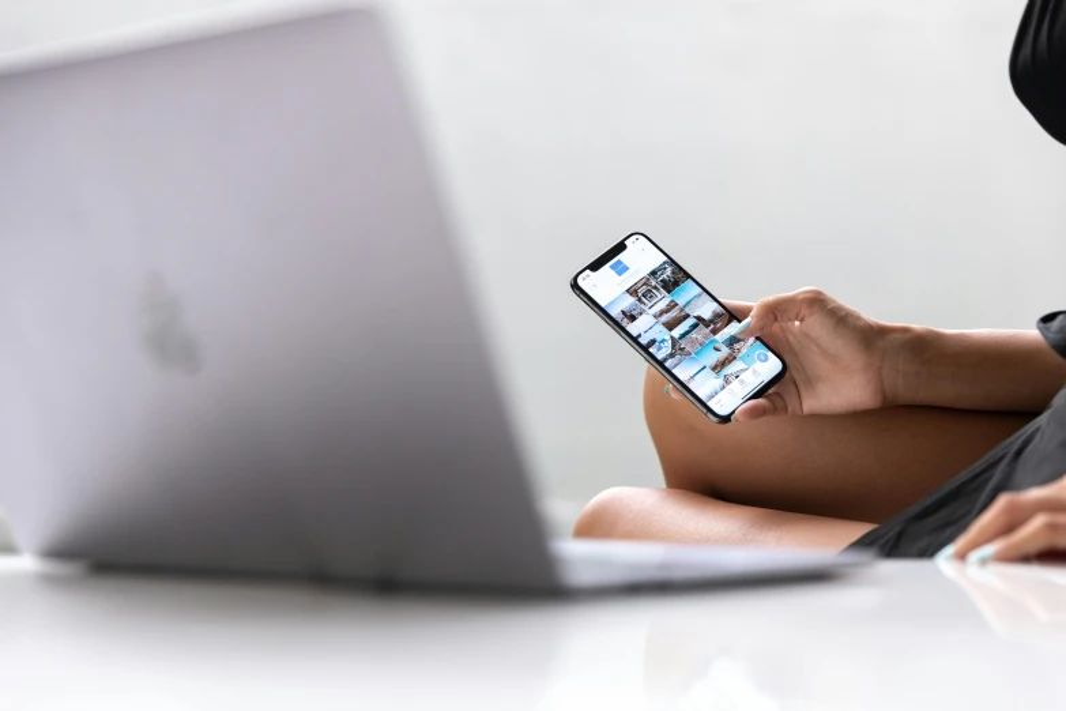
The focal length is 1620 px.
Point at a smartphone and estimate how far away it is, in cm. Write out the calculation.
Position in the image: (677, 327)
Endpoints: (598, 256), (761, 395)
Apparent span = √((761 − 598)² + (395 − 256)²) = 214 px
True span ≈ 13.2 cm
Distance from the camera = focal length × true span ÷ apparent span = 1620 × 13.2 ÷ 214 = 99.9 cm
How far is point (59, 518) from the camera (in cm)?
67.9
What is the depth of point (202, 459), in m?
0.633
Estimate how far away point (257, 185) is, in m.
0.594
